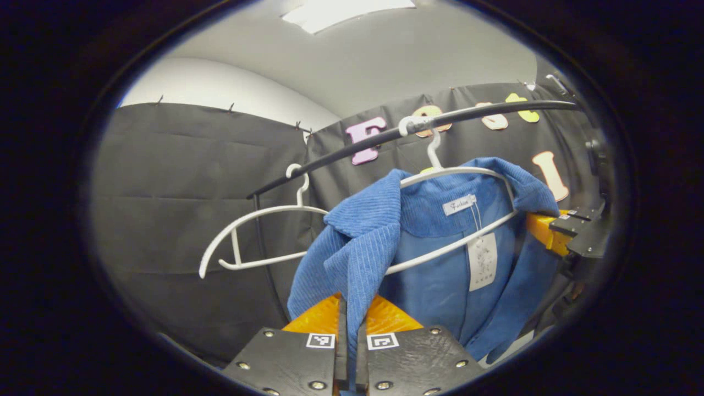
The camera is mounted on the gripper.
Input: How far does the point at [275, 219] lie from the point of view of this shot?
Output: ~97.8 centimetres
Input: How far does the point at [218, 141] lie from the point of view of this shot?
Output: ~79.4 centimetres
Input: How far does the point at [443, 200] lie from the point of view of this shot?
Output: ~21.6 centimetres
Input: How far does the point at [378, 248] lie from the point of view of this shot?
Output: ~12.6 centimetres
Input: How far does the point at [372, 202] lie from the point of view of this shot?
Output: ~15.7 centimetres
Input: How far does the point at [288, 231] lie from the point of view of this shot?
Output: ~101.3 centimetres
